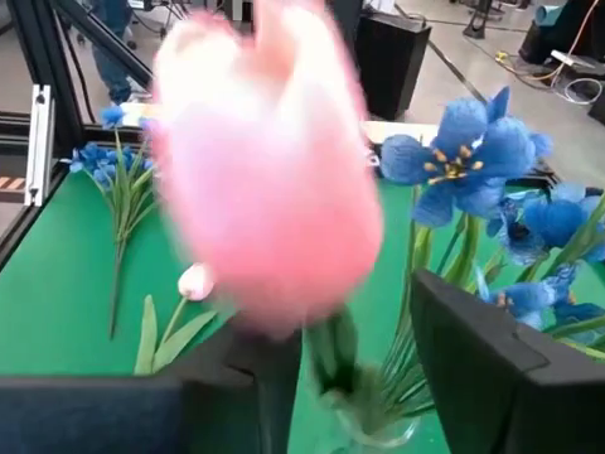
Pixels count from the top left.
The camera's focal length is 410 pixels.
Is the blue-blossom spray seen at column 503, row 164 the wrong answer to 'which is more to the left in this image, the blue-blossom spray seen at column 503, row 164 or the pink tulip seen at column 270, row 177?'
Answer: yes
In this photo, which edge of the blue-blossom spray seen at column 503, row 164 faces toward the pink tulip seen at column 270, row 177: left or right?
Answer: left
